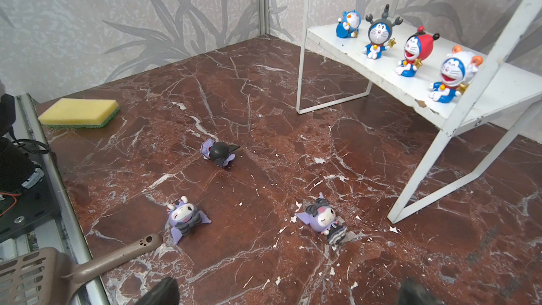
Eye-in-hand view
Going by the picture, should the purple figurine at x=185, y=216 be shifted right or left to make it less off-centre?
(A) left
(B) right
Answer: (B) right
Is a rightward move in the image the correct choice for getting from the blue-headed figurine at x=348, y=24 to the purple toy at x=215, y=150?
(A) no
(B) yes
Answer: (A) no
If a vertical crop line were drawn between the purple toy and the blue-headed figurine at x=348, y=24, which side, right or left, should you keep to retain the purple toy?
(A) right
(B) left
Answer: (B) left
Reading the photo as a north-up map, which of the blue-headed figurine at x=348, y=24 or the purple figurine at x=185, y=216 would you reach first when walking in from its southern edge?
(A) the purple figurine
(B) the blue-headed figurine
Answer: (A) the purple figurine
